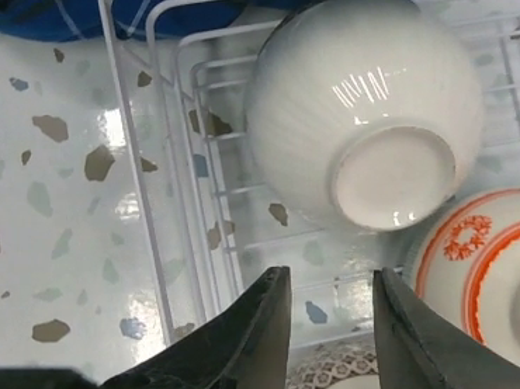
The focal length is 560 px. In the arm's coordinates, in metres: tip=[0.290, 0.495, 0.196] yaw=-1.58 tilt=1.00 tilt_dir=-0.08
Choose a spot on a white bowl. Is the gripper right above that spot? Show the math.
White bowl: pixel (366, 93)
Spot straight below the gripper: (296, 280)
Error right in the picture ~ 0.021 m
Error up in the picture ~ 0.074 m
Picture right, in the arm's axes = (cos(yaw), sin(yaw)) = (cos(-1.58), sin(-1.58)) = (-0.009, -1.000)
Picture up, in the arm's axes = (-sin(yaw), cos(yaw)) = (1.000, -0.009)
Move = error right * picture right + error up * picture up = 0.021 * (-0.009, -1.000) + 0.074 * (1.000, -0.009) = (0.074, -0.022) m
New position = tip + move = (0.290, 0.495) + (0.074, -0.022) = (0.364, 0.473) m
Length of the move = sqrt(0.074**2 + (-0.022)**2) = 0.077 m
Lined up (within 0.02 m)? 0.077 >= 0.02, so no
